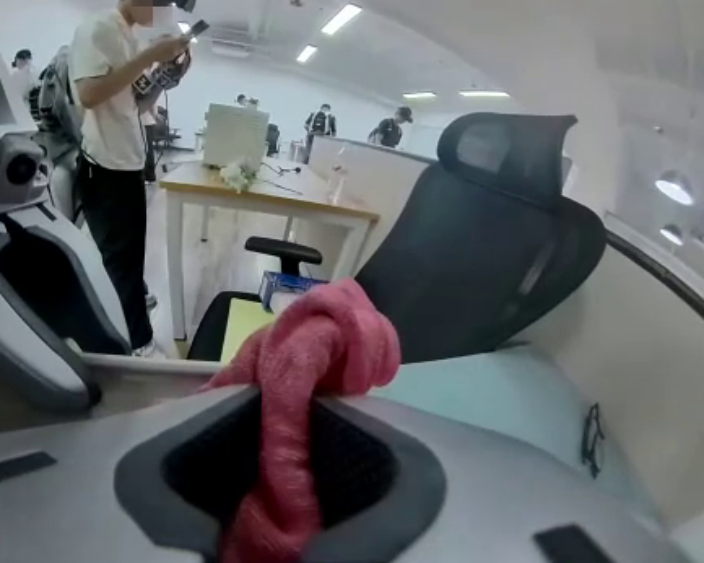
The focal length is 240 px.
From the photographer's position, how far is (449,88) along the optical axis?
3925mm

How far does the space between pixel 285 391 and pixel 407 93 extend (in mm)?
5824

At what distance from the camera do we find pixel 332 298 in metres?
0.109

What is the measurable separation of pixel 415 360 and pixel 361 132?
5.132 m

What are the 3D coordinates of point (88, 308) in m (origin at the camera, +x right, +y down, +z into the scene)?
(-0.138, 0.017, 0.083)

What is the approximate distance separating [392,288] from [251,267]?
1428mm

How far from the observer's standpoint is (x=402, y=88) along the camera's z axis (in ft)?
13.807

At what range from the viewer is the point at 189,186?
60.4cm

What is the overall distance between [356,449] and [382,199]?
95.1cm

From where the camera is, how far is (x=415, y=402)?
25.4cm

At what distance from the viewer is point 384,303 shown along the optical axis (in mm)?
644

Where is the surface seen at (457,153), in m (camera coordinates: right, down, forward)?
(0.264, -0.297, 0.547)

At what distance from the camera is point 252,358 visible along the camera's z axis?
0.331ft

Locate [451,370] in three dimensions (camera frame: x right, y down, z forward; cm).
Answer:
(13.2, 11.5, 31.7)

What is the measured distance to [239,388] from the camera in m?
0.090

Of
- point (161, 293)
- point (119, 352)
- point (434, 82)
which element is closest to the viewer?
point (119, 352)

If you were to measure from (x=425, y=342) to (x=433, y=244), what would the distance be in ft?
0.721

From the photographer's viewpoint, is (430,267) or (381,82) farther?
(381,82)

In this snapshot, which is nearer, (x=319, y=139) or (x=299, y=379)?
(x=299, y=379)

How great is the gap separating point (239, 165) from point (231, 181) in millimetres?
60

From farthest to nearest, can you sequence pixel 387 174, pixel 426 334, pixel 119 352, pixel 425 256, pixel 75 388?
pixel 387 174
pixel 425 256
pixel 426 334
pixel 119 352
pixel 75 388

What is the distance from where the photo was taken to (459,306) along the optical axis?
46.2cm

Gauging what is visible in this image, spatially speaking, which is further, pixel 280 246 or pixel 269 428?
pixel 280 246
